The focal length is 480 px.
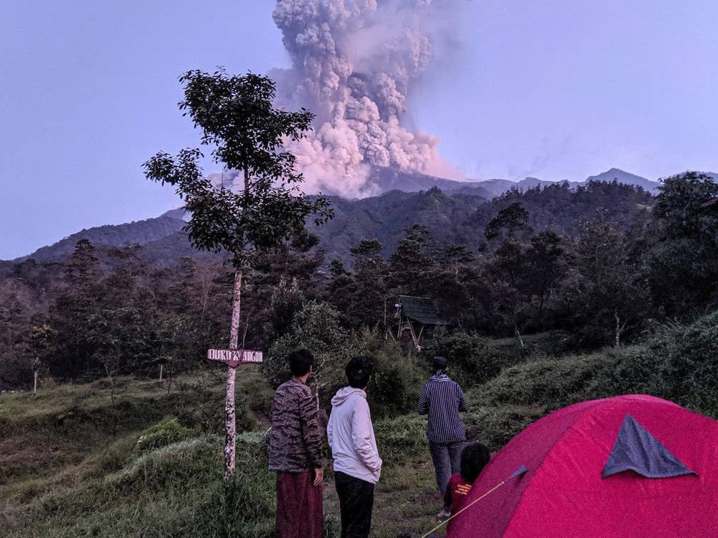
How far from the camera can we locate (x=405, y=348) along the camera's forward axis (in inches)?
1101

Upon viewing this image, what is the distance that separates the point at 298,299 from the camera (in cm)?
2508

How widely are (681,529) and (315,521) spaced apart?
2640 millimetres

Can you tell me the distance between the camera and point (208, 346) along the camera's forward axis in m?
29.9

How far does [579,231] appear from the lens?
58293mm

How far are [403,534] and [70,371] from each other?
40117mm

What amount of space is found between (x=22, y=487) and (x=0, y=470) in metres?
3.93

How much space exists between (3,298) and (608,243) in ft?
200

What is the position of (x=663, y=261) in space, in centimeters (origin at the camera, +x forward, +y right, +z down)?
(1973, 1242, -32)

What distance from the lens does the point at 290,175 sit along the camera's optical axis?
322 inches

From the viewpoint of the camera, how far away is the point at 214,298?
147ft

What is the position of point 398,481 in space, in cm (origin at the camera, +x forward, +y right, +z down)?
(829, 68, 366)

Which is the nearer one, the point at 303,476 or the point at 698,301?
the point at 303,476

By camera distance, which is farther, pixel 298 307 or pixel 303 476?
pixel 298 307

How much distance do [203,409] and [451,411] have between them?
1822 centimetres

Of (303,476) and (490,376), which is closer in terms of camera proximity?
(303,476)

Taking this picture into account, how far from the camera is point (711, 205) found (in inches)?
452

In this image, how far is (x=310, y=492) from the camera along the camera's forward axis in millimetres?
3973

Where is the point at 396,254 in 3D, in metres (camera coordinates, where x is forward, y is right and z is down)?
(35.09, 2.71, -1.05)

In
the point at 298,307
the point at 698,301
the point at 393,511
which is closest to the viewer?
the point at 393,511

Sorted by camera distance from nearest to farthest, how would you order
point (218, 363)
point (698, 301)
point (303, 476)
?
point (303, 476)
point (698, 301)
point (218, 363)

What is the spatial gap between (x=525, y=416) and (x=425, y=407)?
659 centimetres

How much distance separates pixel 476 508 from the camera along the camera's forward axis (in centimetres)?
376
